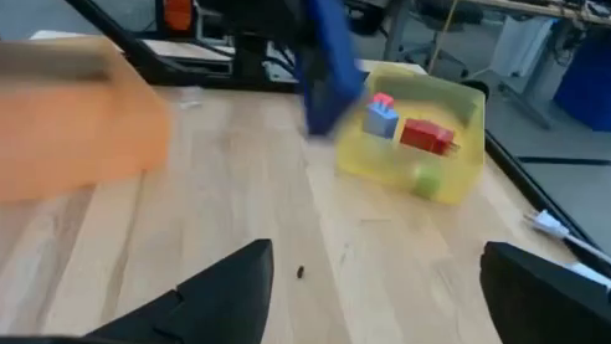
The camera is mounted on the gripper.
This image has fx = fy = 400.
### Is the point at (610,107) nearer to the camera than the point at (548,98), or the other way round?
The point at (610,107)

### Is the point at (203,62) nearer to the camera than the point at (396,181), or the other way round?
The point at (396,181)

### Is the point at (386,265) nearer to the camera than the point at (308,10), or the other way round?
The point at (308,10)

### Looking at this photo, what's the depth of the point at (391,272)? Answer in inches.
16 inches

